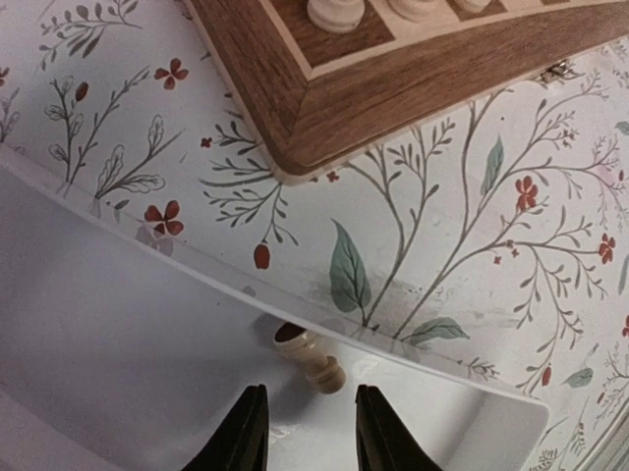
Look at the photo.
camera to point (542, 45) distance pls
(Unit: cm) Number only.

10.3

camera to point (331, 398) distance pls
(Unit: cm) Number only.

11.1

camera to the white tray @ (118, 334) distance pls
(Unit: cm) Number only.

10.1

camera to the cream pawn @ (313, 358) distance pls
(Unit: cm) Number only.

10.1

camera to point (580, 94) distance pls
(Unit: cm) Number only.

13.5

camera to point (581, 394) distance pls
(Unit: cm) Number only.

13.2

